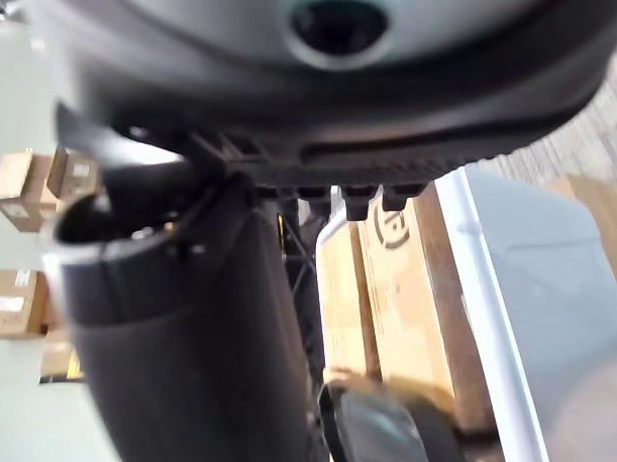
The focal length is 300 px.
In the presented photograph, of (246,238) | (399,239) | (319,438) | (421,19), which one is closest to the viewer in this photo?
(421,19)

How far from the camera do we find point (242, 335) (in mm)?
61

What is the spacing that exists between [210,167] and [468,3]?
48mm

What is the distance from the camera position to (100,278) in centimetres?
4.9

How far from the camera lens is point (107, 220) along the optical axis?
0.06 meters

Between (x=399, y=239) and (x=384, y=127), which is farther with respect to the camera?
(x=399, y=239)

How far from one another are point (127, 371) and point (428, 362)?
304 millimetres

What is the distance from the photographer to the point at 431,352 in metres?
0.29

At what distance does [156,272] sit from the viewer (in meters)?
0.05

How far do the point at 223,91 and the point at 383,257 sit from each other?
35.1 cm

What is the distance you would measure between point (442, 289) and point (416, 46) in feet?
0.95

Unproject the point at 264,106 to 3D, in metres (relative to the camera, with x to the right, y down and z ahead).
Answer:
(-0.007, -0.020, 0.050)

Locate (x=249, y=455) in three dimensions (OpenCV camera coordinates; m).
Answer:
(-0.013, 0.051, 0.069)

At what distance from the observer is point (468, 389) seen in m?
0.27

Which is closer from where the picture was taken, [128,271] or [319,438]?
[128,271]

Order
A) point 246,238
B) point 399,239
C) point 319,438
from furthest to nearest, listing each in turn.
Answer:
point 399,239, point 319,438, point 246,238

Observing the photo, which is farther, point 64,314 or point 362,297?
point 362,297

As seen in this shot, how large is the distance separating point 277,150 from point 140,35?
0.03 metres

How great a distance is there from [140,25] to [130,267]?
36mm

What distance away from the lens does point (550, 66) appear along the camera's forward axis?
0.05 metres

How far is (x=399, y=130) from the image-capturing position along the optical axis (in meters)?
0.06

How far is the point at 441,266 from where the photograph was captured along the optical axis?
303 mm

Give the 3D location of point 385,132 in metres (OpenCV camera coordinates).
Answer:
(0.014, -0.018, 0.056)
